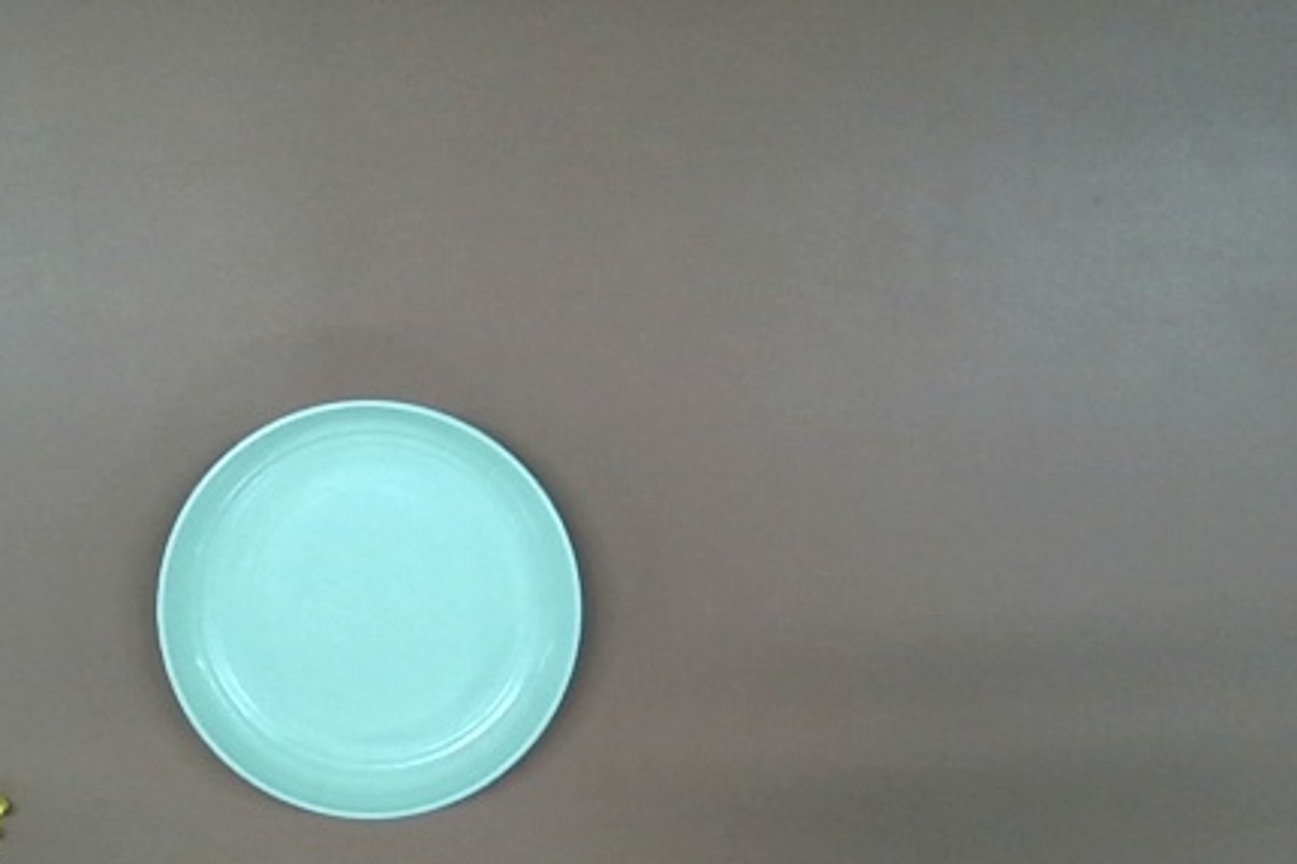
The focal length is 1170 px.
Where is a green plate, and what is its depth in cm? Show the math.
Location: (368, 609)
Endpoints: (157, 611), (582, 611)
Size in the image = 582 - 157 = 425 px
Physical size: about 20.0 cm
Depth = focal length * physical size / size in the image = 1170 * 20.0 / 425 = 55.1 cm
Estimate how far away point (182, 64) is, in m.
0.545
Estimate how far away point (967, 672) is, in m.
0.580
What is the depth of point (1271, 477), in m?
0.573
